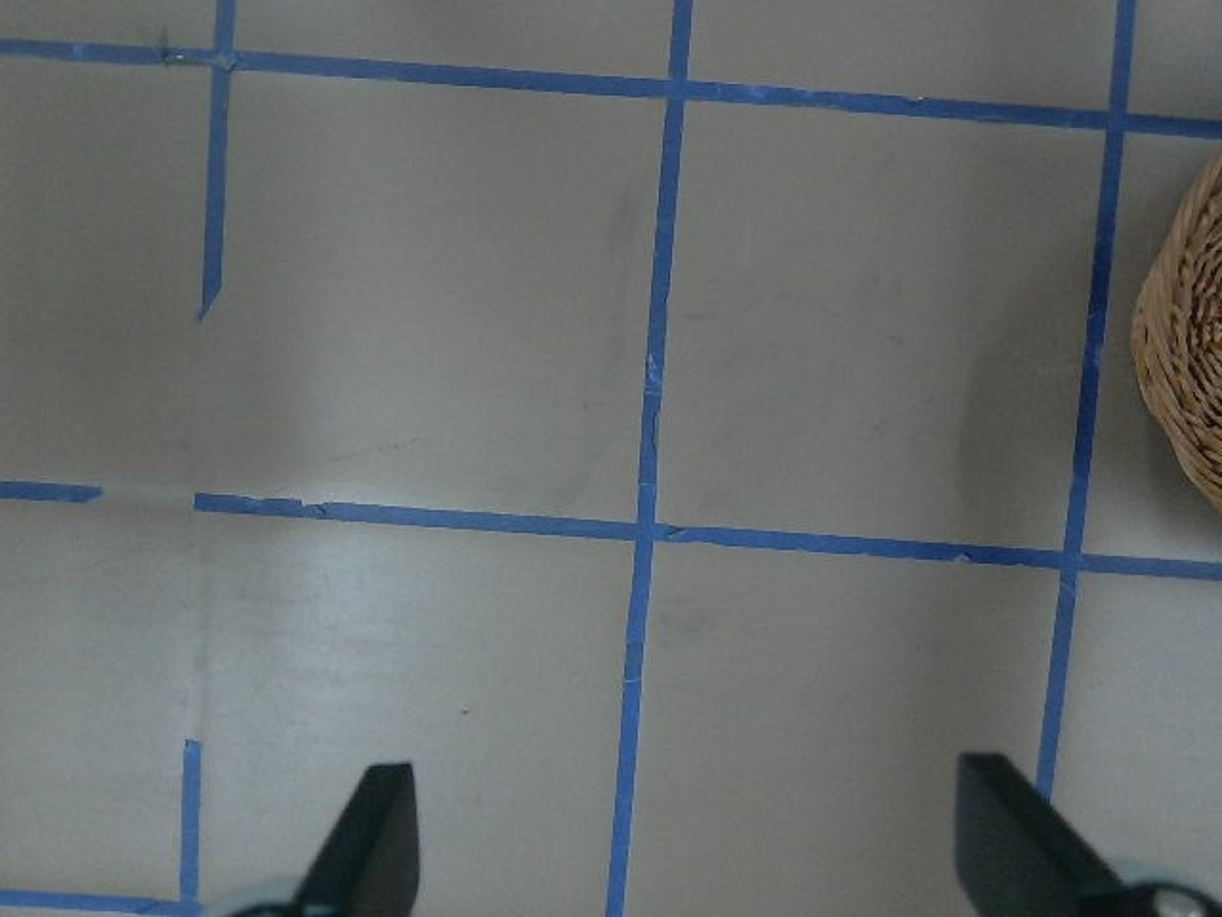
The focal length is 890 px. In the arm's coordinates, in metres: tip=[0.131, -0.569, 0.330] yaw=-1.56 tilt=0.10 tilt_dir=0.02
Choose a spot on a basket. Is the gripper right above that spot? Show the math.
Basket: pixel (1177, 319)
Where the gripper would land: (640, 554)
Error right in the image ≈ 0.247 m
Error up in the image ≈ 0.112 m
Image right, in the arm's axes = (cos(yaw), sin(yaw)) = (cos(-1.56), sin(-1.56)) = (0.011, -1.000)
Image up, in the arm's axes = (-sin(yaw), cos(yaw)) = (1.000, 0.011)
Move = error right · image right + error up · image up = 0.247 · (0.011, -1.000) + 0.112 · (1.000, 0.011) = (0.115, -0.246) m
Target = tip + move = (0.131, -0.569) + (0.115, -0.246) = (0.246, -0.815) m
Distance to move = √(0.115² + (-0.246)²) = 0.272 m
Lined up (within 0.02 m)? 0.272 ≥ 0.02, so no
